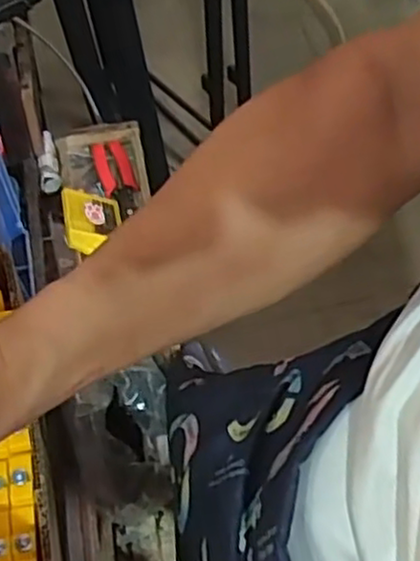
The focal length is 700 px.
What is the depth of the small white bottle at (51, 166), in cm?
102.8
